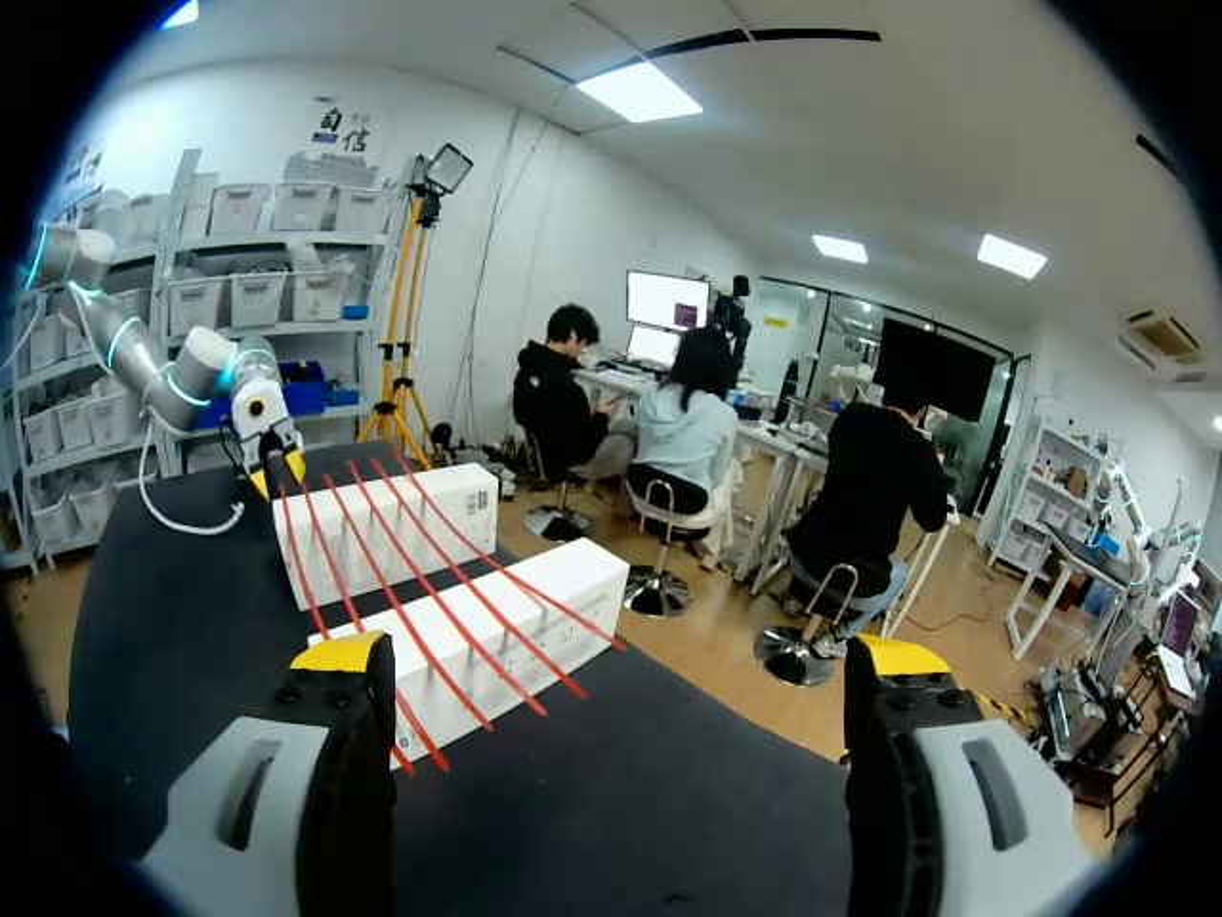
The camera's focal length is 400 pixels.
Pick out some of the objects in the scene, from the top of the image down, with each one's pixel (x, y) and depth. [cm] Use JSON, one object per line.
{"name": "white storage bin", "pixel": [359, 211], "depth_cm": 126.8}
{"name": "computer monitor", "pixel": [659, 300], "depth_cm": 242.8}
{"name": "computer monitor", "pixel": [648, 344], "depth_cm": 260.7}
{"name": "white cardboard box", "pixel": [466, 495], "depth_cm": 45.6}
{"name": "white cardboard box", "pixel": [581, 574], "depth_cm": 34.1}
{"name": "black stool", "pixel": [652, 591], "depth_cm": 175.2}
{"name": "black stool", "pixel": [787, 654], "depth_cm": 145.1}

